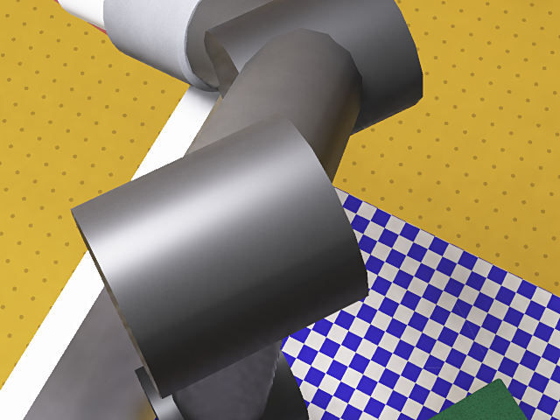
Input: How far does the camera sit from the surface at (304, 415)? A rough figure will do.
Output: around 850 mm
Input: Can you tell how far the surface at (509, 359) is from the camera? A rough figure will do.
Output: around 1045 mm
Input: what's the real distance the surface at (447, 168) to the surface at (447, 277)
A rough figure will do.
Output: around 805 mm
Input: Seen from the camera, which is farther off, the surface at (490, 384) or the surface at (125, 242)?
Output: the surface at (490, 384)
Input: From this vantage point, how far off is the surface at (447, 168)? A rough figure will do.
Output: around 1860 mm
